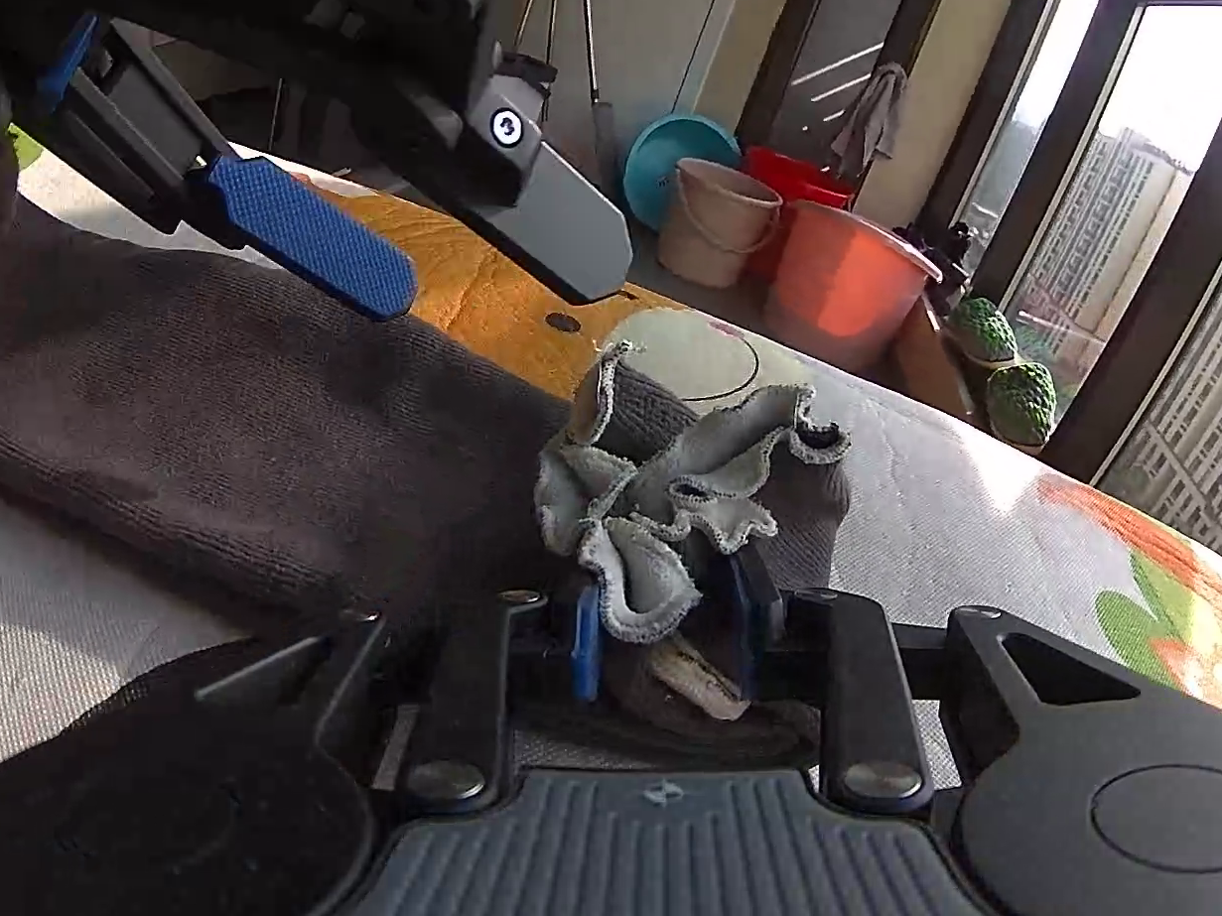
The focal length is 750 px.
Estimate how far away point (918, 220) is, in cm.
208.6
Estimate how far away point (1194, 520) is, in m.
0.74
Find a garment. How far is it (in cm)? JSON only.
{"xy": [868, 132], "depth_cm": 199.4}
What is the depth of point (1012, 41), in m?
1.79
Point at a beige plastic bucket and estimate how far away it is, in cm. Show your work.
Location: (719, 212)
Endpoints: (667, 212), (768, 241)
Span in pixels = sqrt((768 - 667)**2 + (241 - 212)**2) = 105 px
Real span ~ 25.5 cm
Depth = focal length * real span / span in pixels = 750 * 25.5 / 105 = 182.1 cm
